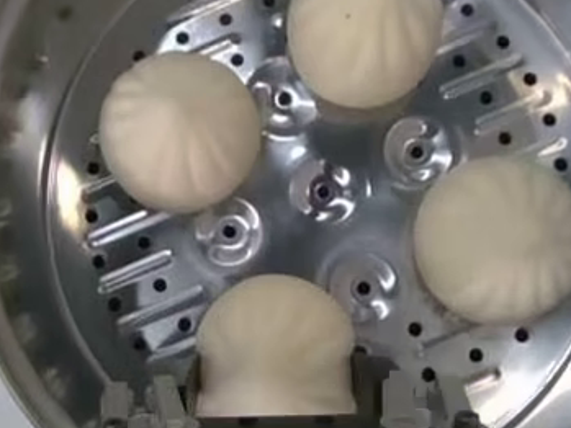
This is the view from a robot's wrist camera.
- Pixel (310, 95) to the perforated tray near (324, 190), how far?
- 4.9 centimetres
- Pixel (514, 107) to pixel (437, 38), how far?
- 5.3 centimetres
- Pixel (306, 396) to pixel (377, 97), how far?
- 13.5 centimetres
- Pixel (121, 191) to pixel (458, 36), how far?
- 18.4 centimetres
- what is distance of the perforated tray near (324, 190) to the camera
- 26.8 centimetres
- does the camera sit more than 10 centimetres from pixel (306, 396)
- Yes
